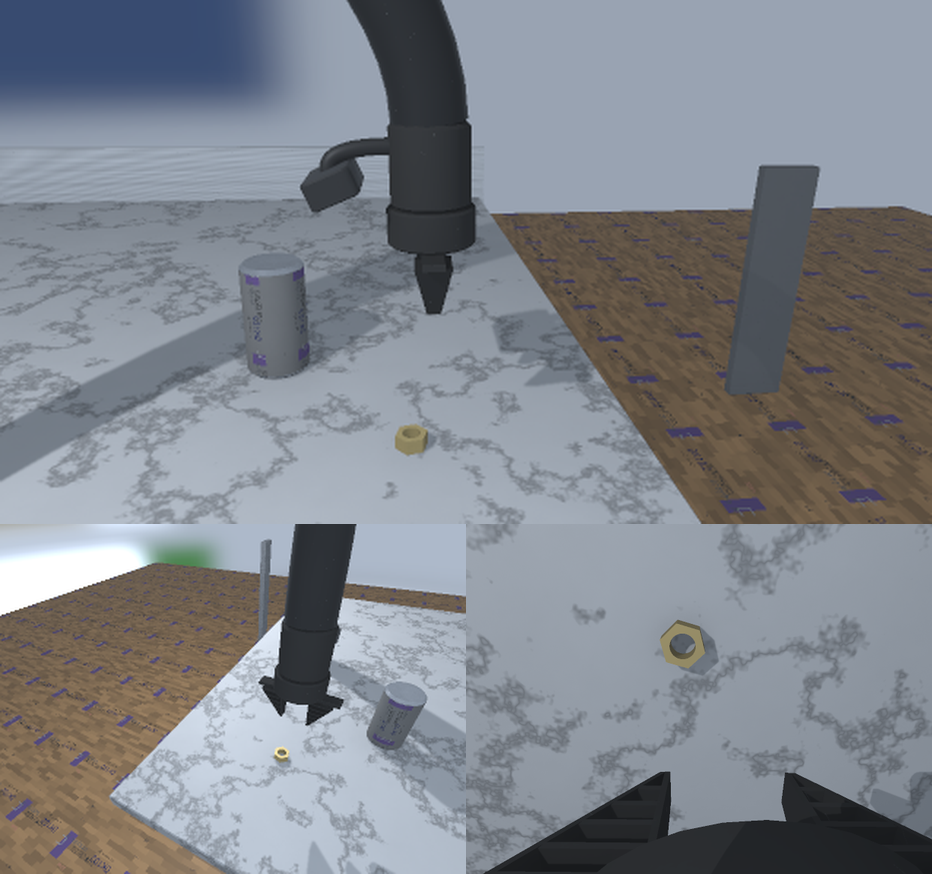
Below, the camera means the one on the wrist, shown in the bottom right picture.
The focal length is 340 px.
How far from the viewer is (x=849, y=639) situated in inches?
8.88

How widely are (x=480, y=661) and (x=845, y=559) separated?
246 millimetres

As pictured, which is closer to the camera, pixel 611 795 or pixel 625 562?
pixel 625 562

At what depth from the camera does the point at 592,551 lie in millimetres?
205

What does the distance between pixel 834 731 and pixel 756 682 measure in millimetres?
73

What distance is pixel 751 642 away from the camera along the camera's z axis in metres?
0.226

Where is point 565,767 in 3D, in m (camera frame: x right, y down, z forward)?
(-0.103, 0.053, 0.264)

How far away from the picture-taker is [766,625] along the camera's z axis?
8.74 inches

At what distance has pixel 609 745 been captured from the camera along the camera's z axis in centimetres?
25.7

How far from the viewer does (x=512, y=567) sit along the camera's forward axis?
0.682ft

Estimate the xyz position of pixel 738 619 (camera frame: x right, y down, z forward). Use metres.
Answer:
(0.025, -0.051, 0.220)

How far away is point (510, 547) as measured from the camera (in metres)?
0.203

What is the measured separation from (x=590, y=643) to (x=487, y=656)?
71 millimetres

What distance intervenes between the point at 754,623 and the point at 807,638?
3.7cm

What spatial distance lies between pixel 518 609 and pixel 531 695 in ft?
0.196

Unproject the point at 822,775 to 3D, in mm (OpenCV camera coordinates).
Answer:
(97, 61, 268)

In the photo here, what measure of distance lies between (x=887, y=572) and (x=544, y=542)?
20.9 centimetres

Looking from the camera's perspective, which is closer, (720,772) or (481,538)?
(481,538)

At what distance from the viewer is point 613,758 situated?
0.261 metres

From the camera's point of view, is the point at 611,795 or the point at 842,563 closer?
the point at 842,563

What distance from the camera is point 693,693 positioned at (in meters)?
0.240
